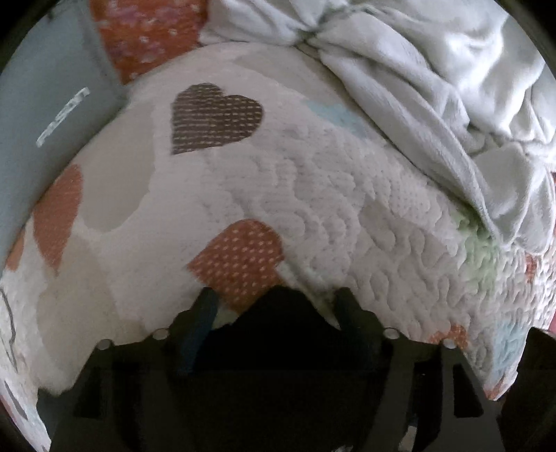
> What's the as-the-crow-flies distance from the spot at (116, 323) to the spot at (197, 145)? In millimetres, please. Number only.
133
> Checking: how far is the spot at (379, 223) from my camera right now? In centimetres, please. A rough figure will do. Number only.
13
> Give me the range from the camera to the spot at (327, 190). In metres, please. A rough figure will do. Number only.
0.13
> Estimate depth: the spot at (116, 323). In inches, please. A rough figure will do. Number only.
4
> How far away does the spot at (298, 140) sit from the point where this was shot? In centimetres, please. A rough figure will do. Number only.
14
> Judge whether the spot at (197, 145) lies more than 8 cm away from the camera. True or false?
True
